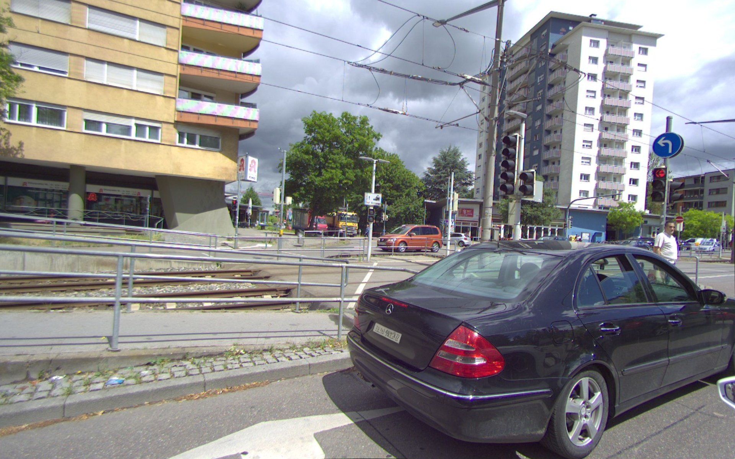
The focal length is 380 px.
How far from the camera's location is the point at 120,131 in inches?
869

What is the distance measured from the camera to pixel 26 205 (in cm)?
2286

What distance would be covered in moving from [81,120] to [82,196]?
5268 millimetres

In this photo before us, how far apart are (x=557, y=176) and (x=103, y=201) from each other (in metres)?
67.3

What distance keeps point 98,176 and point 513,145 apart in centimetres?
2652

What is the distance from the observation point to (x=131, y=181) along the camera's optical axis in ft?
83.3

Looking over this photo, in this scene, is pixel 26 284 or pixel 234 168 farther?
pixel 234 168

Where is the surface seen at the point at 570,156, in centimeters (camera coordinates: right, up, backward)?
(3437, 1255, -6481)

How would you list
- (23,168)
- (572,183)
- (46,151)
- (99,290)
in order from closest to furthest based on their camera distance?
(99,290) < (46,151) < (23,168) < (572,183)

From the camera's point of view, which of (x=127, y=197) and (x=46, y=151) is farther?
(x=127, y=197)

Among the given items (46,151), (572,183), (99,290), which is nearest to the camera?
(99,290)

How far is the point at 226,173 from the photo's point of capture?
2442 centimetres

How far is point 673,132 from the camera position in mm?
9077

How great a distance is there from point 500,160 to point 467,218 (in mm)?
52793

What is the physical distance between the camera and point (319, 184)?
30545mm

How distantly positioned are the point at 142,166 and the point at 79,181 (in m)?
3.47

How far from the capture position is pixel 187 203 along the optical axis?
2458cm

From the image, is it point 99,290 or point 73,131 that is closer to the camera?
point 99,290

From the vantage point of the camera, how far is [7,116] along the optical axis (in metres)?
20.1

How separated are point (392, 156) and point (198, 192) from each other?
4555cm

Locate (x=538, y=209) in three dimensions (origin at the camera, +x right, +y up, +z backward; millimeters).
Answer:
(21946, 2888, -49295)

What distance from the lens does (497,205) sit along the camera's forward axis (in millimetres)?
54292

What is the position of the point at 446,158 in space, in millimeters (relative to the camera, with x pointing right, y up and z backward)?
(16161, 14971, -79835)
